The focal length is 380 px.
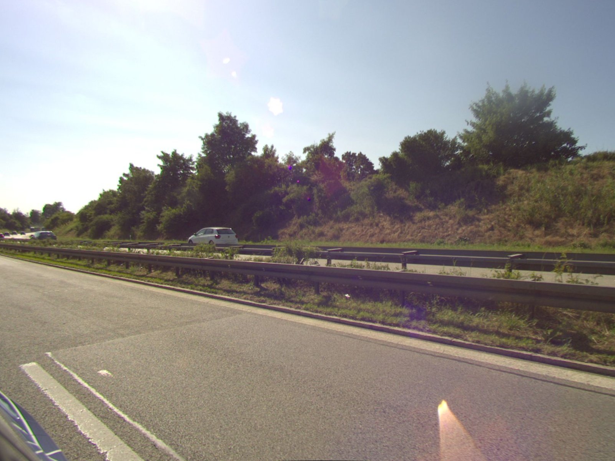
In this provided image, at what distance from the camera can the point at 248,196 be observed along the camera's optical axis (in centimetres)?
4430

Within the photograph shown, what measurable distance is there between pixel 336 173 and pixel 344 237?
12.0m

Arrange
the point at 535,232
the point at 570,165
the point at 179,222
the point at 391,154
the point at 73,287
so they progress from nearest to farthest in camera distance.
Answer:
the point at 73,287 < the point at 535,232 < the point at 570,165 < the point at 391,154 < the point at 179,222

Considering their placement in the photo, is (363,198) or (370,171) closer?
(363,198)

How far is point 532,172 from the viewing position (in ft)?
85.6

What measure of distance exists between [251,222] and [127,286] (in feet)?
98.7

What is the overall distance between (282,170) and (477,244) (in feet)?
86.3

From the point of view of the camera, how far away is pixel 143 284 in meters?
11.8

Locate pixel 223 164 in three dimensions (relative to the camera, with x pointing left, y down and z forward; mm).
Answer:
(11086, -8536, 51465)

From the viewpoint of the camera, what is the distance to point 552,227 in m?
21.2

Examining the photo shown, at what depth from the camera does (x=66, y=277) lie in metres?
14.6

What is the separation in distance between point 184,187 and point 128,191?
16.7m

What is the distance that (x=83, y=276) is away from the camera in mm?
15053

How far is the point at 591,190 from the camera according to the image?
70.7ft

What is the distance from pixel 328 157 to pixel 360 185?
37.6ft

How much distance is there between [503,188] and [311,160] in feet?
83.5

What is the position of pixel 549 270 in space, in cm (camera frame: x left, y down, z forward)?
(-393, 63, 605)

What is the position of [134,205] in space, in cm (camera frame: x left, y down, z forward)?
(2912, -414, 6622)

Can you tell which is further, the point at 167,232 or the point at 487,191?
the point at 167,232

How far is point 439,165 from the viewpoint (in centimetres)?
3103

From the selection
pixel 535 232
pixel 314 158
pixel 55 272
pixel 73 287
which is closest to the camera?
pixel 73 287

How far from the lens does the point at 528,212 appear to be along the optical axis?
876 inches

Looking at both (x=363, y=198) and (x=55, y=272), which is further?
(x=363, y=198)
